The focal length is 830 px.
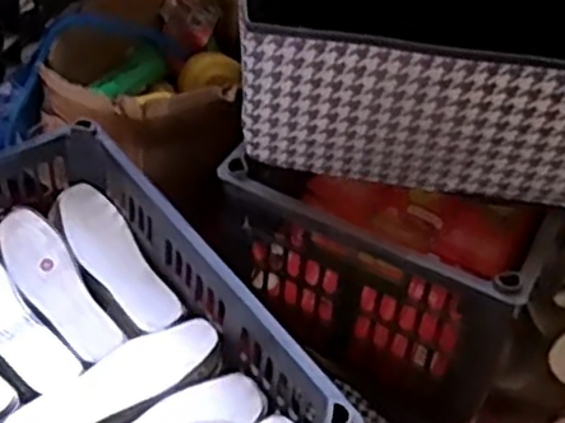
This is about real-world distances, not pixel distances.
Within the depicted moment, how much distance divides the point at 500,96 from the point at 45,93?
566mm

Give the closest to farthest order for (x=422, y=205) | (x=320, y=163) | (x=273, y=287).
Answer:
(x=320, y=163), (x=273, y=287), (x=422, y=205)

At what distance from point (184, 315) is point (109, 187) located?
193 mm

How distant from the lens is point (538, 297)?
969 millimetres

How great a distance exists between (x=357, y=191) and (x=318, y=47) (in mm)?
386

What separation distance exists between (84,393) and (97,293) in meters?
0.14

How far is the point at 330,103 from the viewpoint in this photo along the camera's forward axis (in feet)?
2.76

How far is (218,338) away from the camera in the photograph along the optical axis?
0.83 m

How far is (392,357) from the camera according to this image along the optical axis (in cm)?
99.2

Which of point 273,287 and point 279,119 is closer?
point 279,119

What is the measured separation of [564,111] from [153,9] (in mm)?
674

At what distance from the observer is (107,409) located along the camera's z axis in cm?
77.2

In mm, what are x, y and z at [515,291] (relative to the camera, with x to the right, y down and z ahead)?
(218, 75, 819)

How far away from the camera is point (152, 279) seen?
924 millimetres

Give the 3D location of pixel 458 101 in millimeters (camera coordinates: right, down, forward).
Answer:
(167, -106, 812)

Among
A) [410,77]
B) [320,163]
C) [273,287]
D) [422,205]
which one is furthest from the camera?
[422,205]

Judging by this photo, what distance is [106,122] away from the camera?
0.99 meters

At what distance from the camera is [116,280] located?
92.1 cm

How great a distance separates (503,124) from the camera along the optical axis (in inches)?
32.31

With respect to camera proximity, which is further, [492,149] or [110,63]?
[110,63]

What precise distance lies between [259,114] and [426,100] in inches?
6.70

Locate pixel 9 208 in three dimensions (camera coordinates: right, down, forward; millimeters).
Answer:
(-318, -3, 942)

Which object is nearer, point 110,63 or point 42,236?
point 42,236
